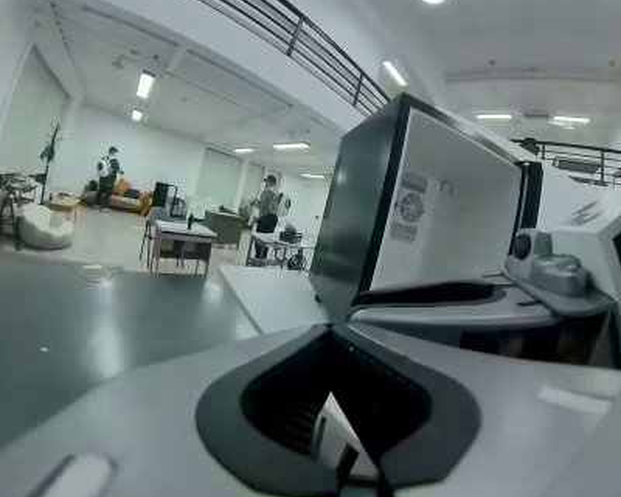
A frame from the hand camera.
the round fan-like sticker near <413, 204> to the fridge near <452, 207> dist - 16 centimetres.
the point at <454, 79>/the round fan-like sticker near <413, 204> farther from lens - The point at <454, 79>.
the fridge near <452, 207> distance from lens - 65 centimetres.
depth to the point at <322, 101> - 299 centimetres.
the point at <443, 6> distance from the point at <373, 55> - 200 centimetres.
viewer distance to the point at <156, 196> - 630 centimetres.
